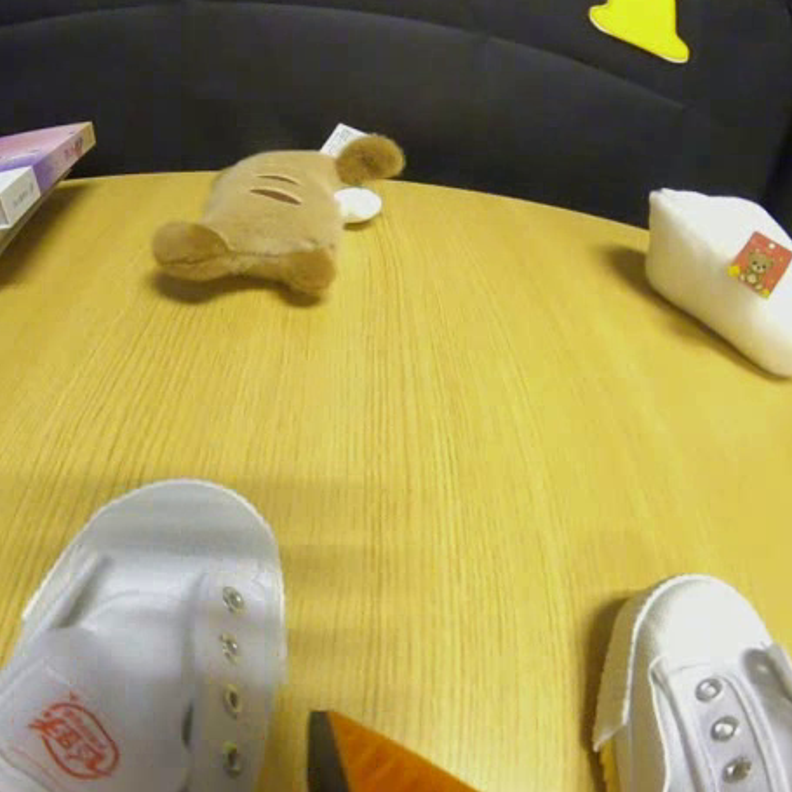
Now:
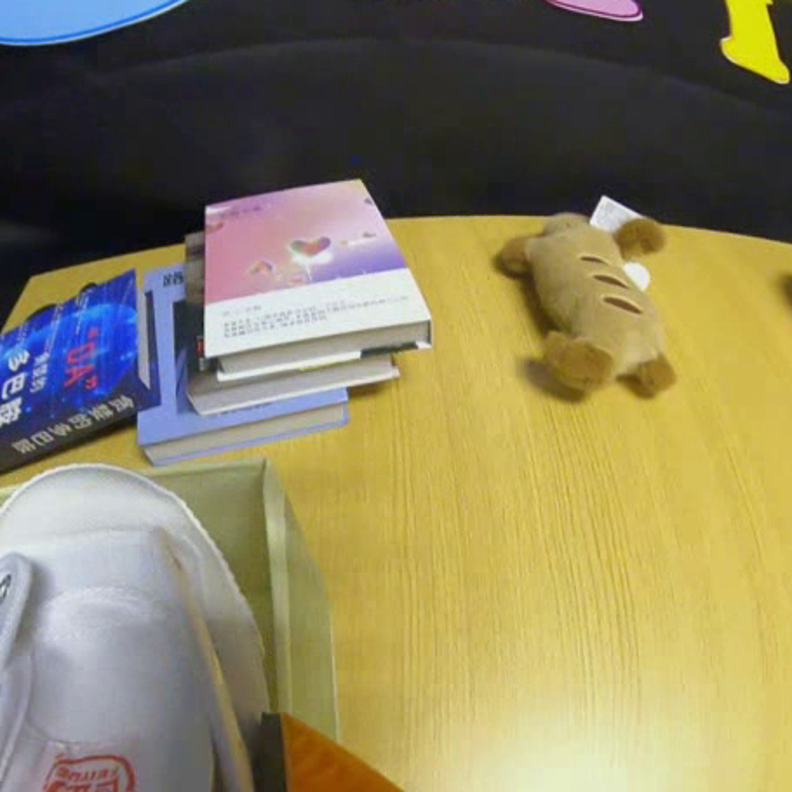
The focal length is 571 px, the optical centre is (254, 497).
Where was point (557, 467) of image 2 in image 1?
[116, 359]
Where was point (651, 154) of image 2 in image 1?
[470, 119]
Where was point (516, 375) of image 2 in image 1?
[143, 278]
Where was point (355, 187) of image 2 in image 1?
[81, 127]
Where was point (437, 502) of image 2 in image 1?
out of view
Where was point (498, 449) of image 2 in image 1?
[62, 342]
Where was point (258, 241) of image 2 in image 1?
out of view
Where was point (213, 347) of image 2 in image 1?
out of view
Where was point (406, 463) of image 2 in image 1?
out of view
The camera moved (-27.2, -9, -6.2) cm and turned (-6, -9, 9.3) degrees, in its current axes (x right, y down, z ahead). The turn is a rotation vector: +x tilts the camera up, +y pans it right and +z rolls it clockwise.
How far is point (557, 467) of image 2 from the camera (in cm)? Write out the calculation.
In image 1: (116, 359)
Lens distortion: too large to triangulate
Estimated depth ≈ 38.1 cm
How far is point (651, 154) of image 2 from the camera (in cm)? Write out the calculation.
In image 1: (470, 119)
Lens distortion: too large to triangulate
Estimated depth ≈ 44.7 cm
